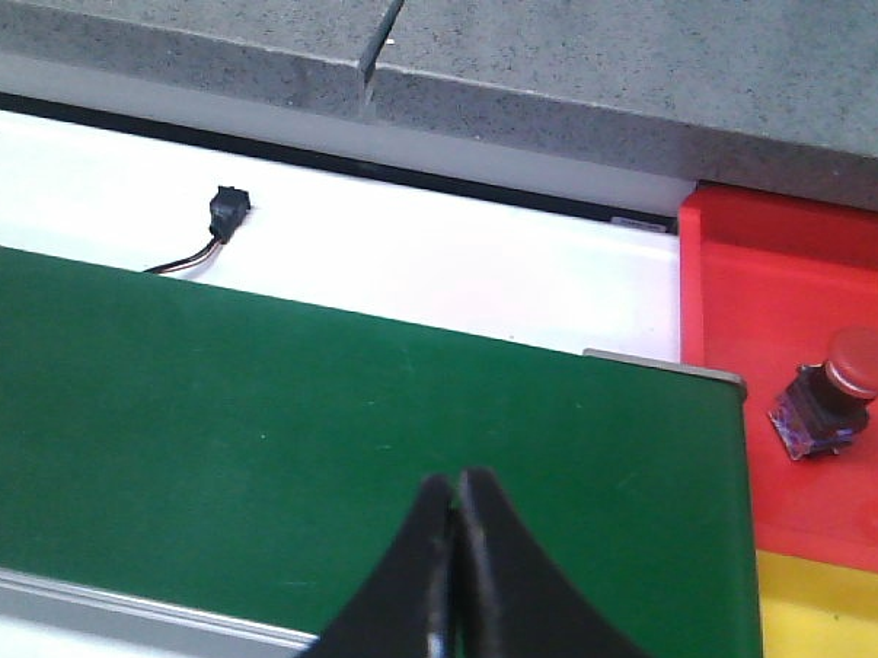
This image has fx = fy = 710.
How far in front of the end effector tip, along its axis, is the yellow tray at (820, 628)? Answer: about 16.7 centimetres
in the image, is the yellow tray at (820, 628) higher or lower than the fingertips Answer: lower
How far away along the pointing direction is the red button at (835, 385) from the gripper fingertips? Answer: about 22.0 centimetres
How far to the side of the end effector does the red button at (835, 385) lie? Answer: 18.6 centimetres to the right
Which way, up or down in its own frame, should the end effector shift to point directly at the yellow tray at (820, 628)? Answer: down
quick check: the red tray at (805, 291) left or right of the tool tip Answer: right
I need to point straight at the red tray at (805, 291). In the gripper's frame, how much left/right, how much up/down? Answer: 23.1 centimetres to the right, 6.9 centimetres down
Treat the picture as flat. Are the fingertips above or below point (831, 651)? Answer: above
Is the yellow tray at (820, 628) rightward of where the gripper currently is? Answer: yes
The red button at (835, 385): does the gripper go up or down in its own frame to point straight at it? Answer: down
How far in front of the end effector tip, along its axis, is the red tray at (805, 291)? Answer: about 34.9 centimetres
